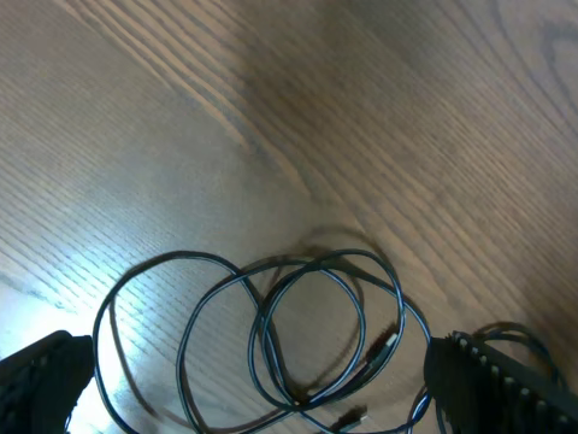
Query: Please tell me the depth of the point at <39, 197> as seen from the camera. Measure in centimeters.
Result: 27.9 centimeters
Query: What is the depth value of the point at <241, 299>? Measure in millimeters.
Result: 320 millimeters
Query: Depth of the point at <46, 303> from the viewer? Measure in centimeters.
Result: 28.6 centimeters
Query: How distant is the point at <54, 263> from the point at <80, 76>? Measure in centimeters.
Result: 14.2 centimeters
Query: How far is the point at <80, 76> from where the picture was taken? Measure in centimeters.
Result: 28.0 centimeters
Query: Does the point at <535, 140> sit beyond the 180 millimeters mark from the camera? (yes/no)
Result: Yes
